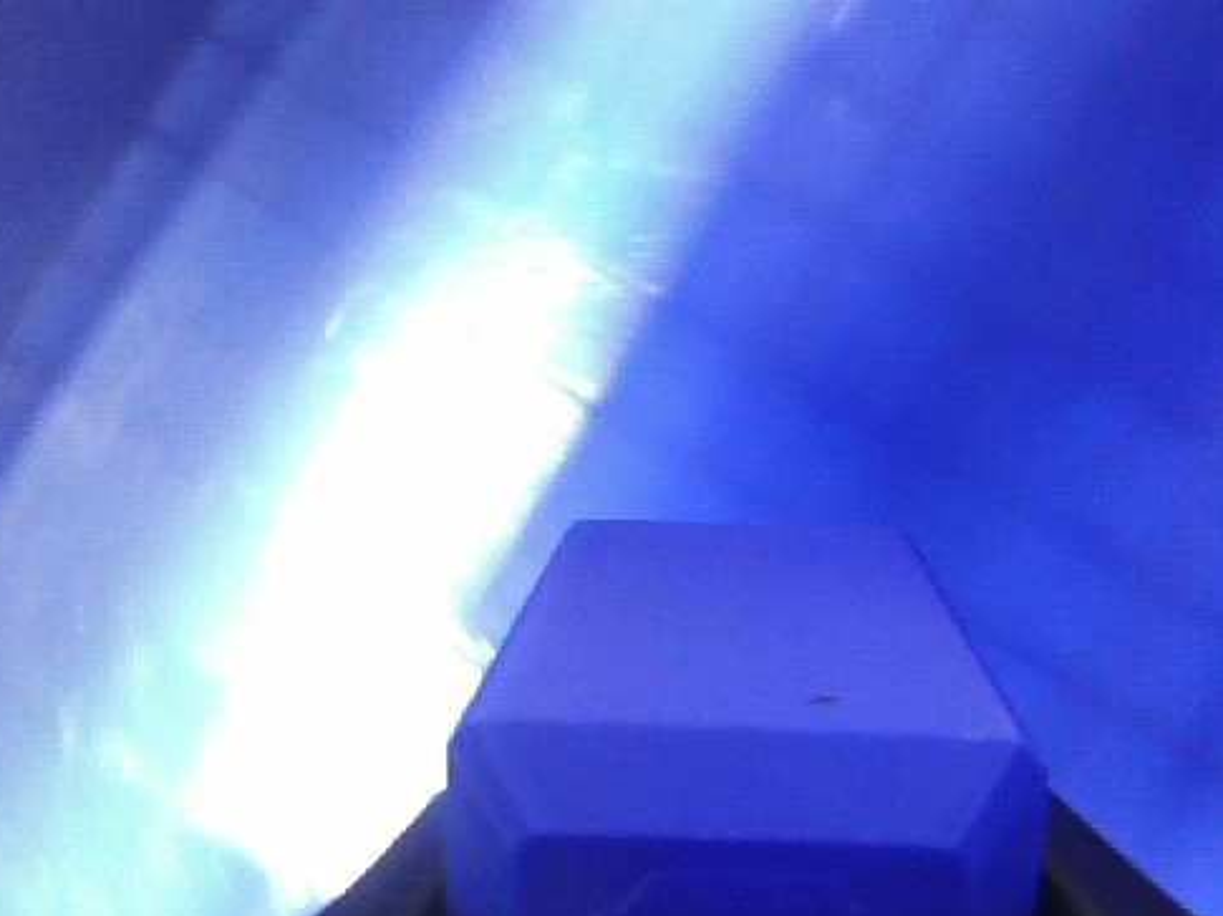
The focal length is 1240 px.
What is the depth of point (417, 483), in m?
0.275
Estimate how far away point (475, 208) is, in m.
0.281
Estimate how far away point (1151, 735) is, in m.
0.258
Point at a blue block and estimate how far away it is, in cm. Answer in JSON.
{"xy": [737, 755], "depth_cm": 9.2}
